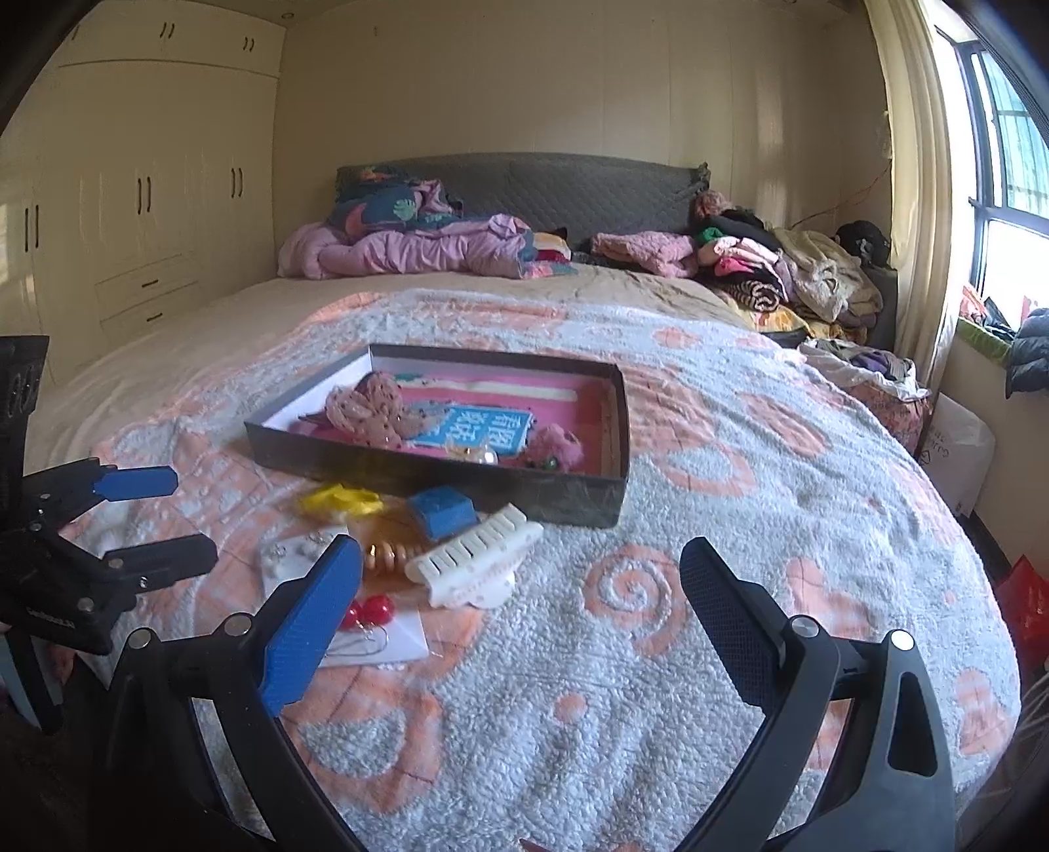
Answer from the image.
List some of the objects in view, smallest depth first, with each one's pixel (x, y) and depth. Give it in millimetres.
- red cherry earring: [366, 621], 177 mm
- white plastic hair clip: [476, 567], 197 mm
- blue box: [440, 512], 219 mm
- yellow hair clip: [336, 501], 232 mm
- pink fluffy hair tie: [551, 447], 287 mm
- purple blanket: [500, 245], 1279 mm

